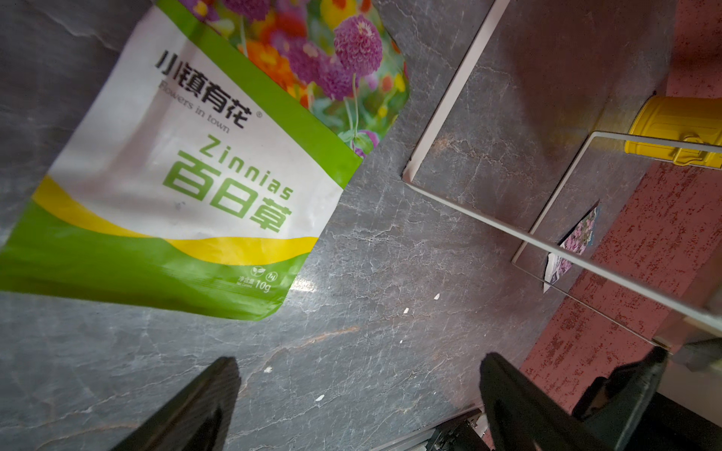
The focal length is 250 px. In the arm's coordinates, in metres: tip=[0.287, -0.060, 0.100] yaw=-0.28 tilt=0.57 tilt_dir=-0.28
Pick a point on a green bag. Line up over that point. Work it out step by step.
Green bag: at (188, 175)
Where the gripper would land: (286, 257)
Error right in the image ≈ -0.037 m
Error up in the image ≈ 0.056 m
Image right, in the arm's axes = (cos(yaw), sin(yaw)) = (cos(-0.28), sin(-0.28)) = (0.961, -0.276)
Image up, in the arm's axes = (-sin(yaw), cos(yaw)) = (0.276, 0.961)
Move = error right × image right + error up × image up = -0.037 × (0.961, -0.276) + 0.056 × (0.276, 0.961) = (-0.020, 0.064) m
Target = tip + move = (0.287, -0.060) + (-0.020, 0.064) = (0.267, 0.004) m
Distance to move = √((-0.020)² + 0.064²) = 0.067 m
Lined up before the move (within 0.02 m)? 0.067 ≥ 0.02, so no
